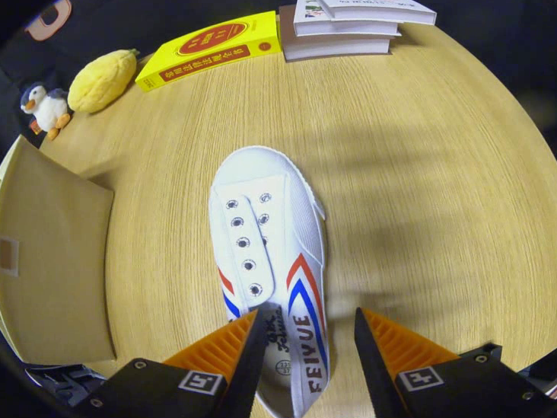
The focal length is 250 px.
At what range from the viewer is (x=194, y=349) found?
9.7 centimetres

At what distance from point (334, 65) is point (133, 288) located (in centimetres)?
42.3

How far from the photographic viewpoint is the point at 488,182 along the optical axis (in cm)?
18.3

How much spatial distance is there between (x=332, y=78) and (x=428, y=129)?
0.15 meters

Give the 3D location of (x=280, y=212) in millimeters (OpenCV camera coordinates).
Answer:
(1, 2, 177)

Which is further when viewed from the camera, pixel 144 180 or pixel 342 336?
pixel 144 180

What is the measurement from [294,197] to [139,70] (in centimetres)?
58.3

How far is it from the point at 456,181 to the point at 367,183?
0.296ft

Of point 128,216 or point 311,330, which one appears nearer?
point 311,330

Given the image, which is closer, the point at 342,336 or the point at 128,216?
the point at 342,336

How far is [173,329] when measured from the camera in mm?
207

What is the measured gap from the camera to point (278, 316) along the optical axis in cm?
15.0

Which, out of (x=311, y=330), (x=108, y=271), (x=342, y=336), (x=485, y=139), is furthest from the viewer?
(x=108, y=271)

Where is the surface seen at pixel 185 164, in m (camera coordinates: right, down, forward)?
(-0.113, -0.061, 0.284)

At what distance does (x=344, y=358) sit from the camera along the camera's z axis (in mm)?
162

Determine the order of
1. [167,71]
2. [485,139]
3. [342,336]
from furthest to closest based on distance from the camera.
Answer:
[167,71] > [485,139] > [342,336]

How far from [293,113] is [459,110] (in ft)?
0.69

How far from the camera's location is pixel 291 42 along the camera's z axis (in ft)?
0.96

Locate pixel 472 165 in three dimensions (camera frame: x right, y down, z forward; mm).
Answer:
(196, -53, 195)

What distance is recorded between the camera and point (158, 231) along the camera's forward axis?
257mm

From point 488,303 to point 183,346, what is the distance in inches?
11.28

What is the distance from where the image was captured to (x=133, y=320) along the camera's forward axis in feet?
0.73

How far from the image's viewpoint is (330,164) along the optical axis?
0.776 feet
